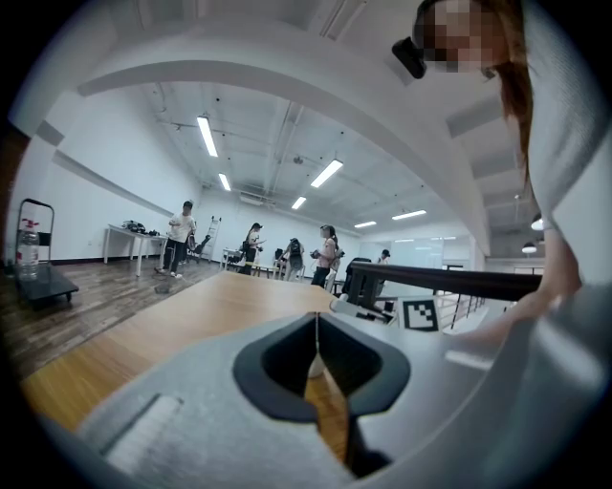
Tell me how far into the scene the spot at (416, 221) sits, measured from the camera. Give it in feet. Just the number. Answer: 14.3
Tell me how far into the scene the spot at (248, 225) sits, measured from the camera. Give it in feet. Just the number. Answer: 15.1
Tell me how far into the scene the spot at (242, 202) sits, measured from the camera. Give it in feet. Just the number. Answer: 15.0
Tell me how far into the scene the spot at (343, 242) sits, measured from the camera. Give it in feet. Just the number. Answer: 16.6
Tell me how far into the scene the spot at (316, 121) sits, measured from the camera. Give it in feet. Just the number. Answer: 6.7
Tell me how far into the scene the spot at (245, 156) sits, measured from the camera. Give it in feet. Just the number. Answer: 10.2
